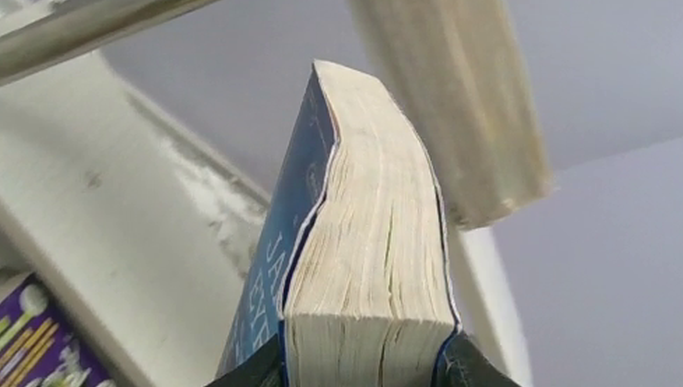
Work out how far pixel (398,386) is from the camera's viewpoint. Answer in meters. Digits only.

0.115

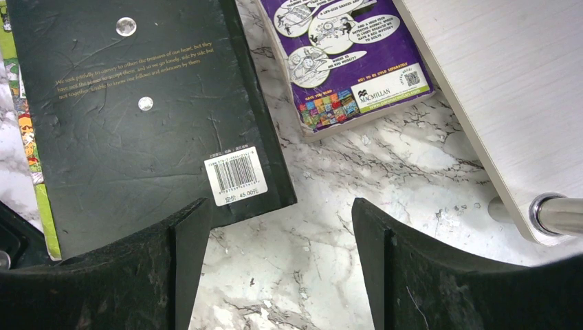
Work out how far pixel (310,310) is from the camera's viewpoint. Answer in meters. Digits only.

0.291

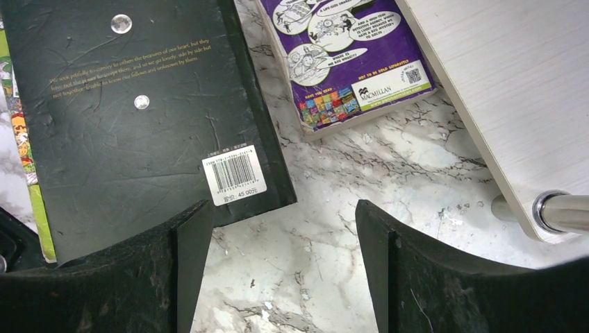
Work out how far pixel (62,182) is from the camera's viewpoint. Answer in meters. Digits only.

0.189

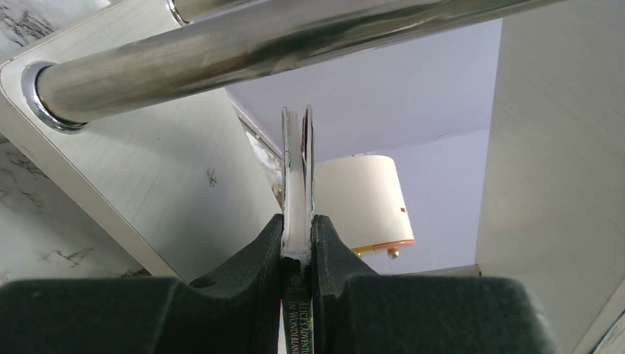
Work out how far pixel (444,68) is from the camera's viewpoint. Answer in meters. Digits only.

0.554

